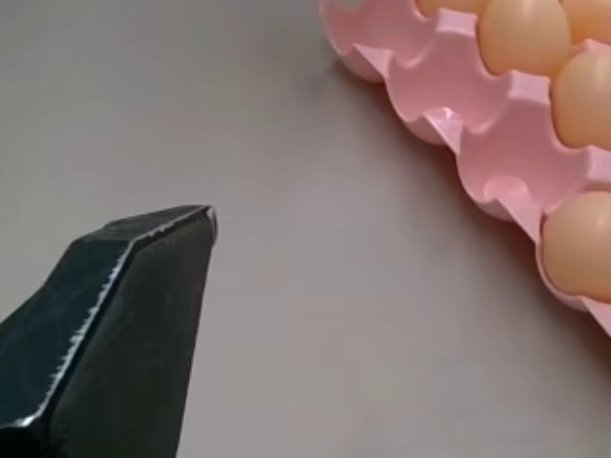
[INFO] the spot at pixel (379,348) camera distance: 26.0 cm
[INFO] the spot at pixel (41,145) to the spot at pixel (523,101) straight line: 18.4 cm
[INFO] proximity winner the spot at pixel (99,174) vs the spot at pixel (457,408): the spot at pixel (457,408)
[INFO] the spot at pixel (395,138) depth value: 31.7 cm
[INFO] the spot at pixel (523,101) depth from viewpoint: 28.7 cm
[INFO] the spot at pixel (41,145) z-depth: 30.0 cm
